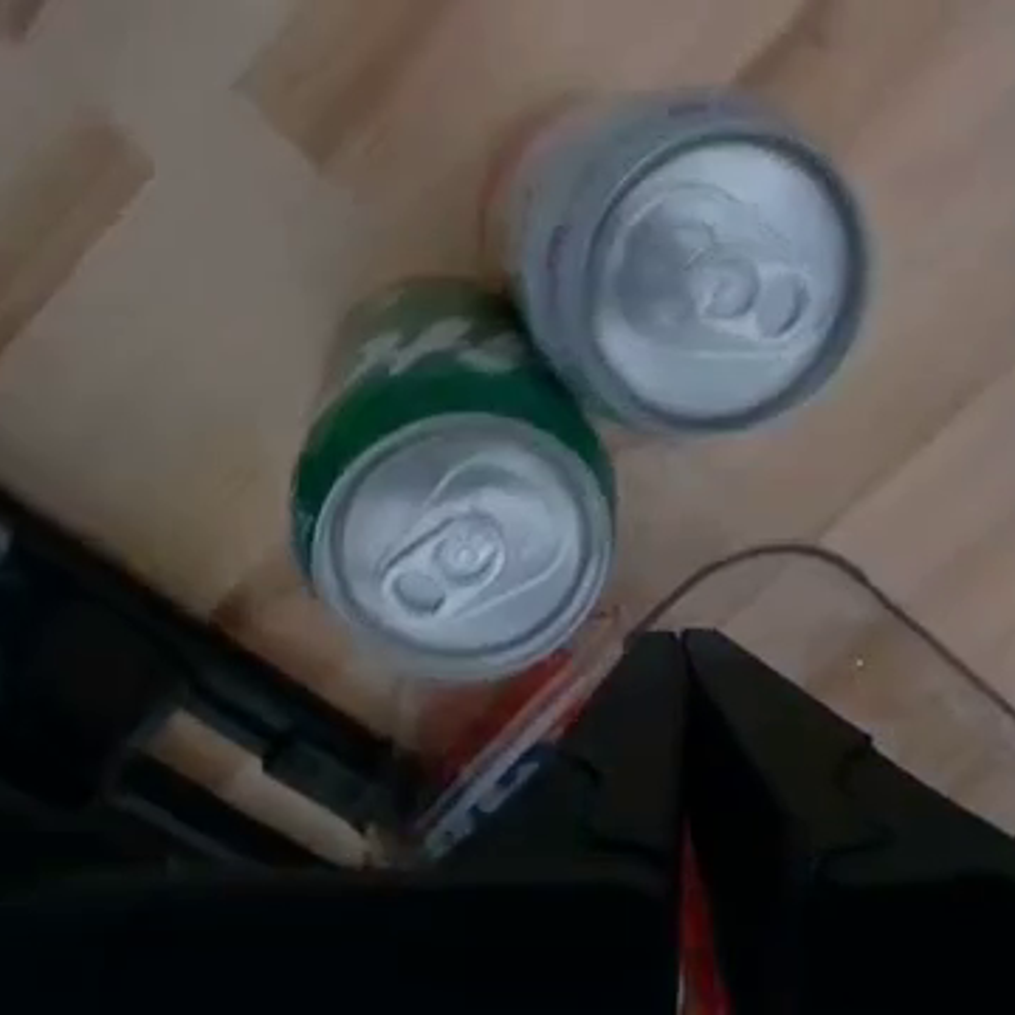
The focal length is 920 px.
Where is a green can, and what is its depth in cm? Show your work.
Position in the image: (455, 480)
Endpoints: (309, 576), (574, 399)
Size in the image = sqrt((574 - 309)**2 + (576 - 399)**2) = 319 px
Physical size ~ 6.0 cm
Distance = focal length * physical size / size in the image = 920 * 6.0 / 319 = 17.3 cm
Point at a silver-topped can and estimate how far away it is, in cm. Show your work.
Position in the image: (675, 241)
Endpoints: (530, 331), (837, 178)
Size in the image = sqrt((837 - 530)**2 + (331 - 178)**2) = 343 px
Physical size ~ 6.1 cm
Distance = focal length * physical size / size in the image = 920 * 6.1 / 343 = 16.4 cm
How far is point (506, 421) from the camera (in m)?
0.165
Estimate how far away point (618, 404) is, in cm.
16.7
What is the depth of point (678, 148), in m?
0.153
